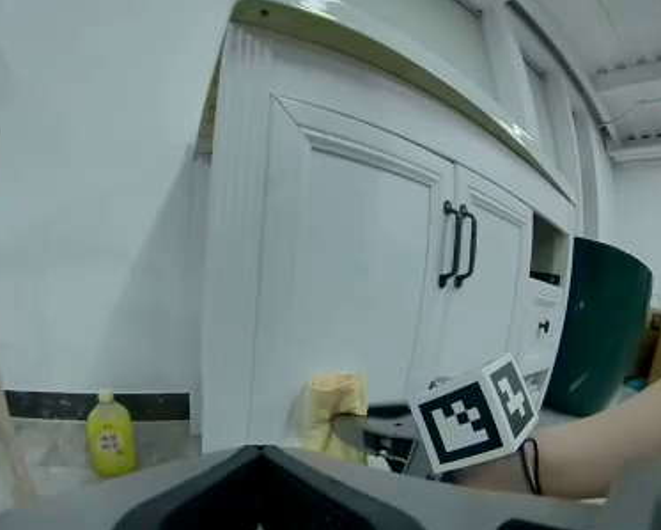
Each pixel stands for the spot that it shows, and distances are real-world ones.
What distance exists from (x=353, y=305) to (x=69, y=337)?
2.422ft

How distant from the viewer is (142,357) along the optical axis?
577 millimetres

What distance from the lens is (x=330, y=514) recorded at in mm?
58

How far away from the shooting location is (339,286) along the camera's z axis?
314 millimetres

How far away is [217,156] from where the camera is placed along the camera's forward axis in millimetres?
239

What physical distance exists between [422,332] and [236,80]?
1.286ft

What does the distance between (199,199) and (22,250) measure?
520mm

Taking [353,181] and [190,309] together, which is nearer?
[353,181]

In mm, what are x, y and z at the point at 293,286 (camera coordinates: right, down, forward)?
(-38, 22, 280)

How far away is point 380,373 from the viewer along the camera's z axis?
13.93 inches

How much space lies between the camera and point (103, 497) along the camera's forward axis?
1.57 inches

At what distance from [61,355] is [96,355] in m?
0.11

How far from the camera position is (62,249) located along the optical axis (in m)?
0.48

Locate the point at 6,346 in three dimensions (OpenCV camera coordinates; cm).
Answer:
(-87.5, 19.0, 36.8)

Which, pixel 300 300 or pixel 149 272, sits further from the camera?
pixel 149 272

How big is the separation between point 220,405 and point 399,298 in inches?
10.24

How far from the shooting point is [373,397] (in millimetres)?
351

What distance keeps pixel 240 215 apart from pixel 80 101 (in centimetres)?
74.9

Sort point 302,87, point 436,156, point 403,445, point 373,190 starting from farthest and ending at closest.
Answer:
point 436,156 → point 373,190 → point 302,87 → point 403,445

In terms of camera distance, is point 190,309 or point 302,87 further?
point 190,309

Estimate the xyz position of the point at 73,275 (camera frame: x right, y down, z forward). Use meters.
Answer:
(-0.653, 0.001, 0.491)

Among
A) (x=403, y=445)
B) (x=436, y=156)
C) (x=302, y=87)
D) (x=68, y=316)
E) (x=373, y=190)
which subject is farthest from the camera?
(x=68, y=316)

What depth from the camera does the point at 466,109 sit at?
1.370 feet
